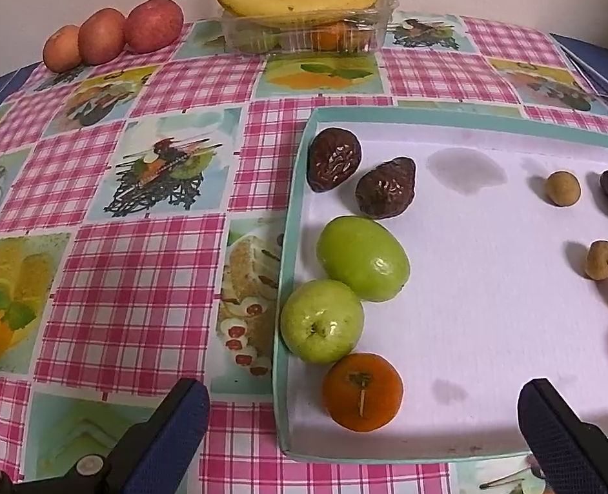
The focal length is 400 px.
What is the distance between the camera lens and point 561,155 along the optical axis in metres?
0.26

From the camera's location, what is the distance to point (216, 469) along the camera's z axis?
163mm

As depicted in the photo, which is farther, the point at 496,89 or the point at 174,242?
the point at 496,89

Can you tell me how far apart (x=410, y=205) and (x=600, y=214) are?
0.15 m

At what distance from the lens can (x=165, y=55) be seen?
0.42 meters

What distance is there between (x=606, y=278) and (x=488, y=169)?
114 millimetres

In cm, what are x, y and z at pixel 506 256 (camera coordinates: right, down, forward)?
(12.0, 0.5, 21.4)

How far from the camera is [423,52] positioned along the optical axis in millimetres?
379

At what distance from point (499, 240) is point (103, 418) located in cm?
25.1

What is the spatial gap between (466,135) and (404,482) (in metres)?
0.23

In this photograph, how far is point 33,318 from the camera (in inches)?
8.66

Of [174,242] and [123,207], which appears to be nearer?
[174,242]

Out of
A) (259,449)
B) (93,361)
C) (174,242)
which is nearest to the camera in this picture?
(259,449)

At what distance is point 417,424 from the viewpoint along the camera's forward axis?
166 mm

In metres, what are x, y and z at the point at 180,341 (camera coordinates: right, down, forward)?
(-0.068, 0.050, 0.205)

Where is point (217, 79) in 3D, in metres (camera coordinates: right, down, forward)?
(-0.087, -0.160, 0.351)

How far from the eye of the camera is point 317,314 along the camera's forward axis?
0.16m

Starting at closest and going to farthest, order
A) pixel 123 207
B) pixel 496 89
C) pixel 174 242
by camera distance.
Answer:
pixel 174 242 < pixel 123 207 < pixel 496 89

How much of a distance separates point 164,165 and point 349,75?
0.18 metres

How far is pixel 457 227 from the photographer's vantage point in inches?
9.02

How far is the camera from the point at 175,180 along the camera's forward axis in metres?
0.28

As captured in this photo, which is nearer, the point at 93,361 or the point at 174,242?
the point at 93,361

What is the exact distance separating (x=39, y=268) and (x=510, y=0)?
60.6 centimetres
